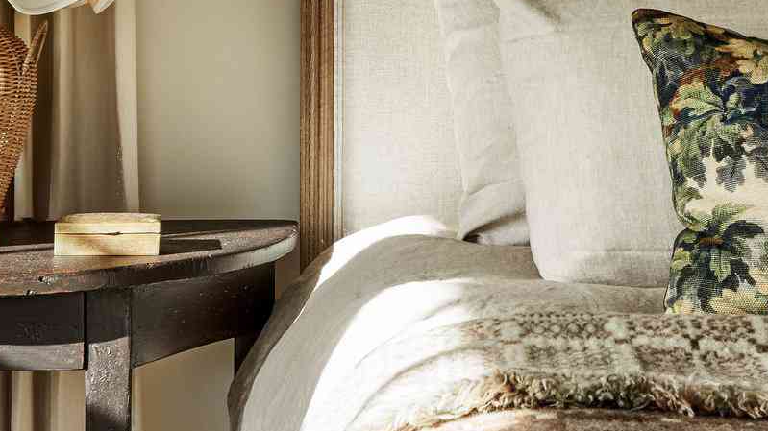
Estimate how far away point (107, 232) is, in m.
1.870
